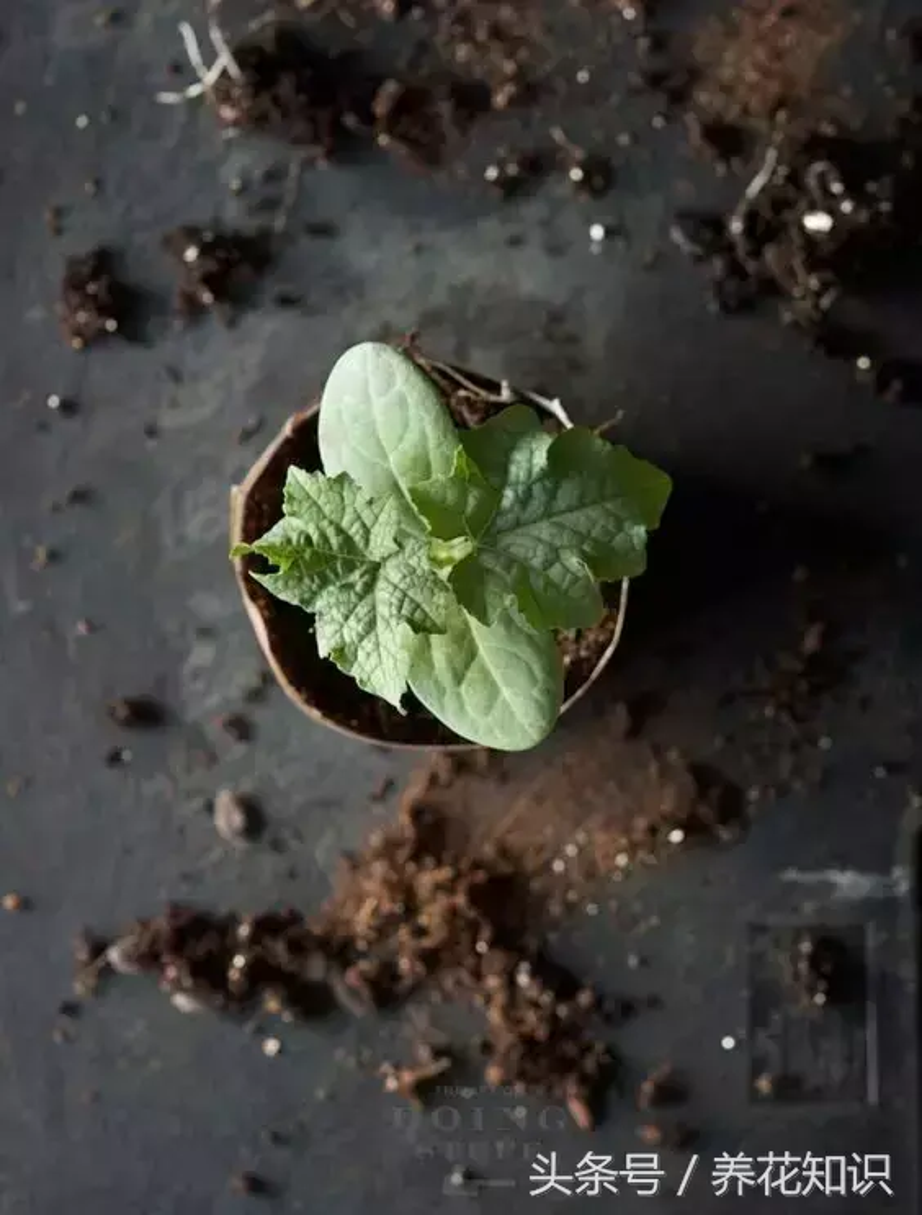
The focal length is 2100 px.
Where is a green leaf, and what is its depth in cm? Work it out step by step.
Location: (355, 578)
Endpoints: (290, 470), (406, 685)
Span in the image = √((406 − 290)² + (685 − 470)²) = 244 px
Actual span ≈ 4.5 cm
Distance = focal length × actual span ÷ span in the image = 2100 × 4.5 ÷ 244 = 38.7 cm
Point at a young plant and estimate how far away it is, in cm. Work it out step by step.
Location: (453, 545)
Endpoints: (290, 470), (584, 627)
Span in the image = √((584 − 290)² + (627 − 470)²) = 333 px
Actual span ≈ 6.2 cm
Distance = focal length × actual span ÷ span in the image = 2100 × 6.2 ÷ 333 = 39.1 cm
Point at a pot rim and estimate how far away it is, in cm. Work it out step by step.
Location: (260, 620)
Endpoints: (280, 685), (519, 391)
Span in the image = √((519 − 280)² + (685 − 391)²) = 379 px
Actual span ≈ 7.8 cm
Distance = focal length × actual span ÷ span in the image = 2100 × 7.8 ÷ 379 = 43.2 cm
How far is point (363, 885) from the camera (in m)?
0.478
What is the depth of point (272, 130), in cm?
47.7
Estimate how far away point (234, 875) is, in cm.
47.9
